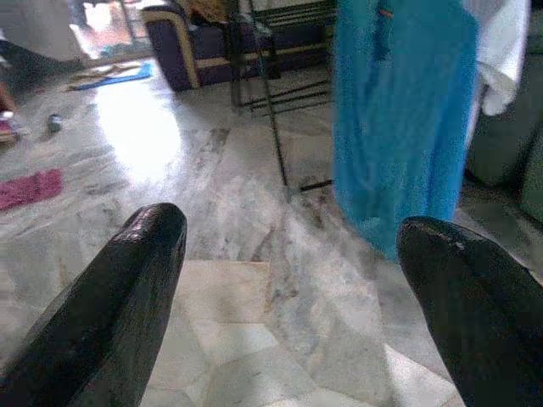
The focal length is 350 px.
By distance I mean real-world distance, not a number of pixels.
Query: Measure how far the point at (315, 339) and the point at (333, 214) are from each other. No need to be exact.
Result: I'd say 46 centimeters.
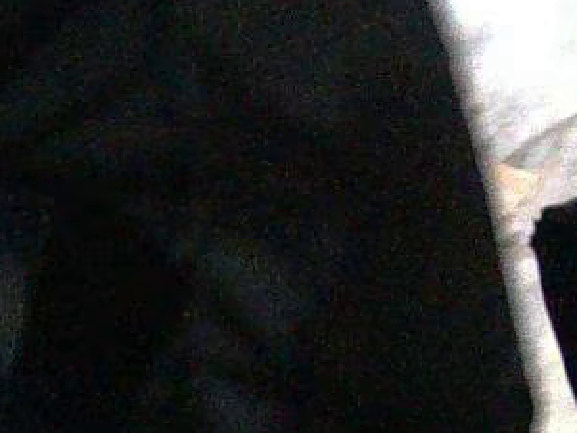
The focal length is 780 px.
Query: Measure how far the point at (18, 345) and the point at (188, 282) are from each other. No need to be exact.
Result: I'd say 4 centimeters.
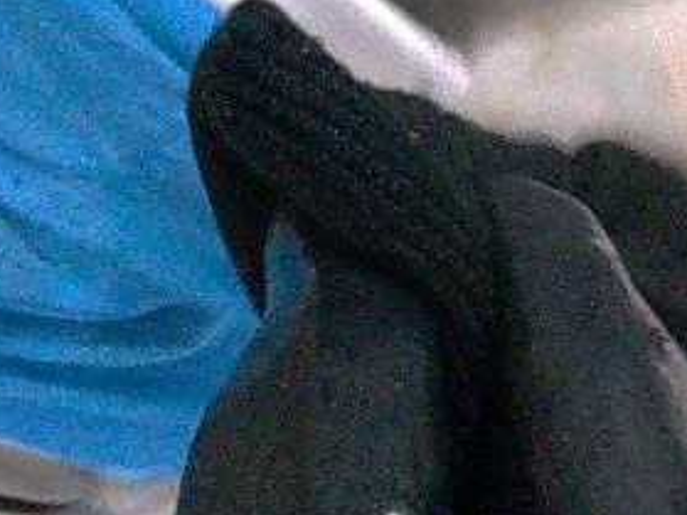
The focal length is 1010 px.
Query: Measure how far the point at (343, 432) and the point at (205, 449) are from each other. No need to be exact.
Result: I'd say 1 centimeter.
